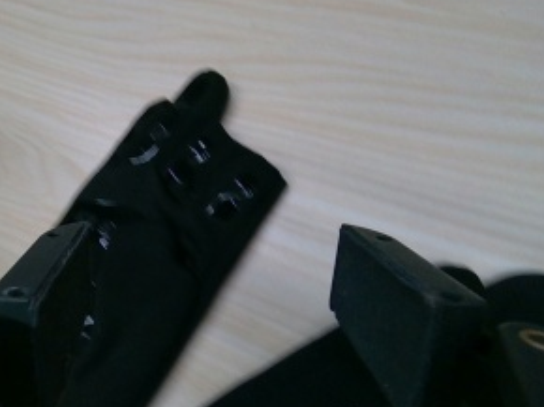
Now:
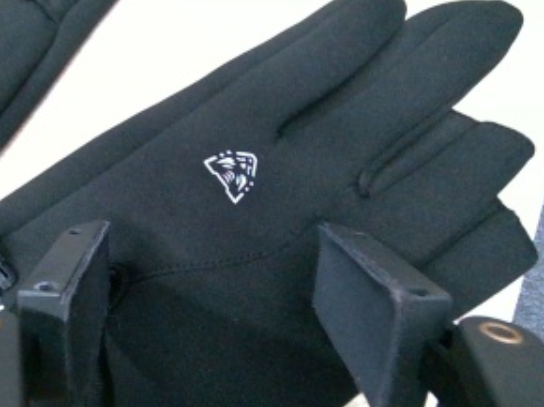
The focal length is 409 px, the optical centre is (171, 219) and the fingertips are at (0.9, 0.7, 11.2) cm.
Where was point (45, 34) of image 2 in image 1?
[193, 291]
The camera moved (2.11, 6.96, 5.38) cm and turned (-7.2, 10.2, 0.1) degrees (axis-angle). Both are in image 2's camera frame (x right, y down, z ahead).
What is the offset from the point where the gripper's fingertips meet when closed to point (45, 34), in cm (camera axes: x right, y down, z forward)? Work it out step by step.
In image 1: (193, 291)
Lens distortion: small
With the camera's turn undone = (193, 291) rotated by (7.2, -10.2, -0.1) degrees = (120, 239)
Shift in y = 239 − 34 = 205 px
Pixels from centre = 239 − 219 = 20 px
Depth = (focal length × move down − pixels from centre × move ahead) / shift = (409 × 6.96 − 20 × 5.38) / 205 = (2846.64 − 107.6) / 205 = 2739.04 / 205 = 13.4 cm
Right of the camera = (x − centre x) × depth / focal length = (45 − 171) × 13.4 / 409 = -4.1 cm
Down from the camera = (y − centre y) × depth / focal length = (34 − 219) × 13.4 / 409 = -6.1 cm
From the fingertips = (right, down, depth) − fingertips = (-4.1, -6.1, 13.4) − (0.9, 0.7, 11.2) = (-5.0, -6.8, 2.2) cm
Would closing now pinch that exact spot? no
